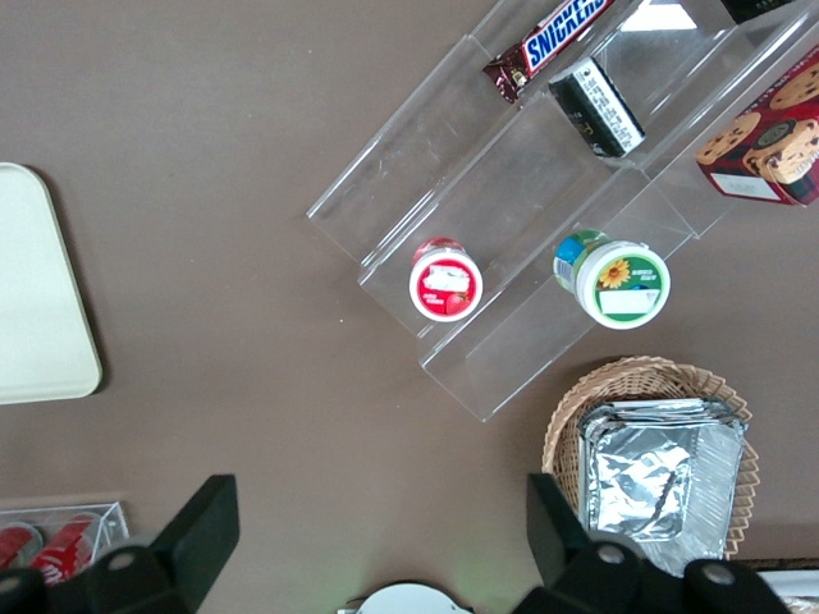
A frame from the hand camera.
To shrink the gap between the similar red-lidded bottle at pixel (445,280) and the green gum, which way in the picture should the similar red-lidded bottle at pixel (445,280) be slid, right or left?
right
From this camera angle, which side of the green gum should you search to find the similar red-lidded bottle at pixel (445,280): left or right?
left
